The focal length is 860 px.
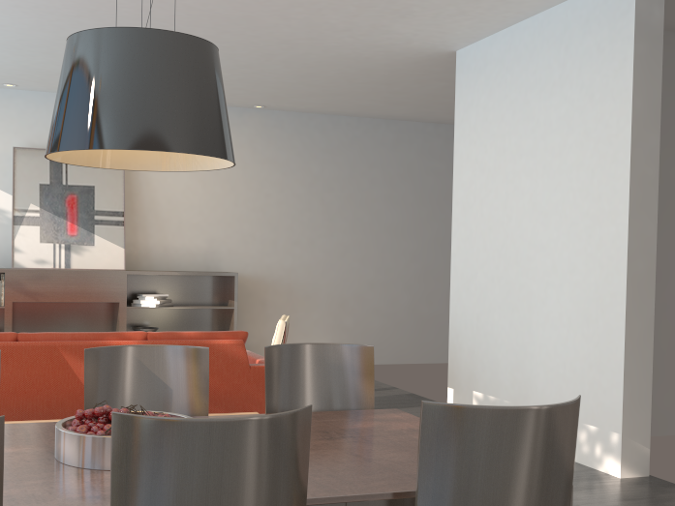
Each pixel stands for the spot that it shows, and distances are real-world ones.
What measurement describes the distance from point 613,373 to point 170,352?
10.5 ft

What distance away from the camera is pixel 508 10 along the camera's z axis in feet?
20.6

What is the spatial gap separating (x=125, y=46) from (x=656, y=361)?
18.2 ft

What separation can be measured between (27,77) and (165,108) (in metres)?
7.18

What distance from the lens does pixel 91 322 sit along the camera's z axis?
910cm

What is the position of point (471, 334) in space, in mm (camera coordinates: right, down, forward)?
(1102, 674, 7126)

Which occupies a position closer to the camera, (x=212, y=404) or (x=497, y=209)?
(x=212, y=404)

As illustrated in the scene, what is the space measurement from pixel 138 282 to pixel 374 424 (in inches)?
278

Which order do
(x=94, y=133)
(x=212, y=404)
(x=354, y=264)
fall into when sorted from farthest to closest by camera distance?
(x=354, y=264), (x=212, y=404), (x=94, y=133)

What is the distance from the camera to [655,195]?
546 cm

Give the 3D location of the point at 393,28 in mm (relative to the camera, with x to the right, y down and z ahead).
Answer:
(436, -1755, 6807)

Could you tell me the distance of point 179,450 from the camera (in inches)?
72.1

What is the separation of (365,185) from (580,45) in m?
5.27

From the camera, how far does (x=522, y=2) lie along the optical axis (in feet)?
20.0

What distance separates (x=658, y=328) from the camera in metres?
6.77

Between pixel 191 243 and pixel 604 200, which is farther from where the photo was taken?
pixel 191 243

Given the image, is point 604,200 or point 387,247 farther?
point 387,247

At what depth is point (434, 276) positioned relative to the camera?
1132 centimetres

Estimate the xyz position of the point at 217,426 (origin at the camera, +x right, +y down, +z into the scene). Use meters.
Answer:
(-0.26, 0.37, 1.83)

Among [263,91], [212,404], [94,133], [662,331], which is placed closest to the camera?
[94,133]

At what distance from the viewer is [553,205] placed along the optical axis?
241 inches

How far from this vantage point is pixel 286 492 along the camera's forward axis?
6.43 feet

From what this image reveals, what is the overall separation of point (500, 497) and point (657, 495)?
3289 mm
